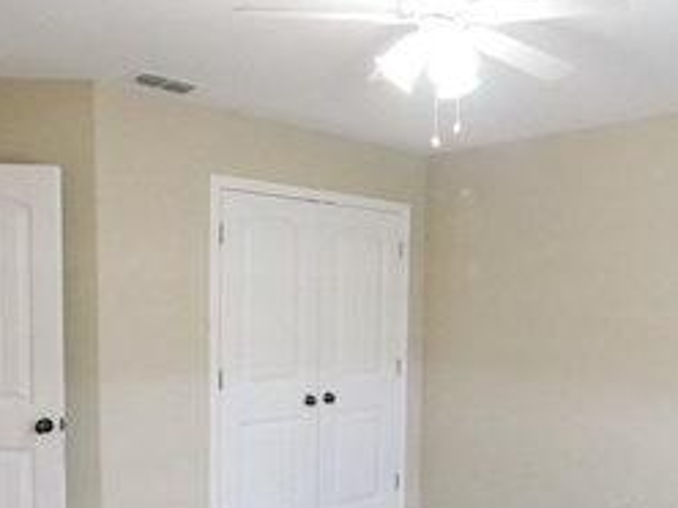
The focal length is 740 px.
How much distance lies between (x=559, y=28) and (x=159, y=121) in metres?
2.03

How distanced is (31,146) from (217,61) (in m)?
1.03

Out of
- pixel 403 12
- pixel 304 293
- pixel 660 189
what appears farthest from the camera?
pixel 304 293

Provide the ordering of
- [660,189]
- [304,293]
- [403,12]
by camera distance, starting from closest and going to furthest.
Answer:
[403,12]
[660,189]
[304,293]

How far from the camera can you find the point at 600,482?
368cm

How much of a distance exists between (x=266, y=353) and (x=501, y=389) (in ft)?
4.54

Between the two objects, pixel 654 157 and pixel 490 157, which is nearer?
pixel 654 157

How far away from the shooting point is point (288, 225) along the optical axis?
429 cm

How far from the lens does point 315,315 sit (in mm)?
4377

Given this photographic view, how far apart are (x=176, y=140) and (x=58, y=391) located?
1.31m

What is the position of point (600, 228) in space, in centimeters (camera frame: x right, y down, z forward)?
(140, -14, 380)

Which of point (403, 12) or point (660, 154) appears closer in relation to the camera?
point (403, 12)

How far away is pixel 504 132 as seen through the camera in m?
4.17

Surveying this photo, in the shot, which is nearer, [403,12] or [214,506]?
[403,12]

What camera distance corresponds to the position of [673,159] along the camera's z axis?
348cm

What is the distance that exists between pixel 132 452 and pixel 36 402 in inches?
18.9

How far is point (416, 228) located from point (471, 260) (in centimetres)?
48

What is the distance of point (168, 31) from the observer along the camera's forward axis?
2.95 m

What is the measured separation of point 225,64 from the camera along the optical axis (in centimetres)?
329

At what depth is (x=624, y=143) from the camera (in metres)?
3.72

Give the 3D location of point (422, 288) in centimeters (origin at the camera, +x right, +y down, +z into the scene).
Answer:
(57, 24, 485)

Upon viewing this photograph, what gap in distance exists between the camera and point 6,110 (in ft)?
12.2

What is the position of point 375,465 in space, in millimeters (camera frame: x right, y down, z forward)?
(250, 1351, 4579)
